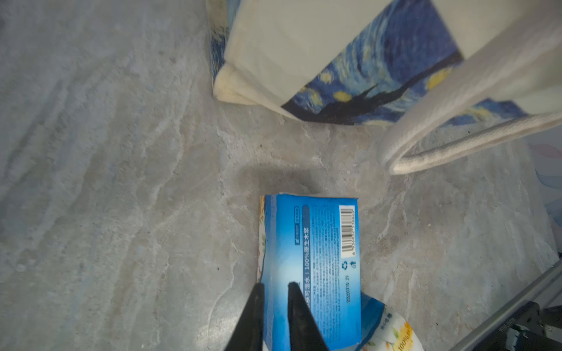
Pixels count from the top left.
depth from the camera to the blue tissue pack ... 17.7 cm
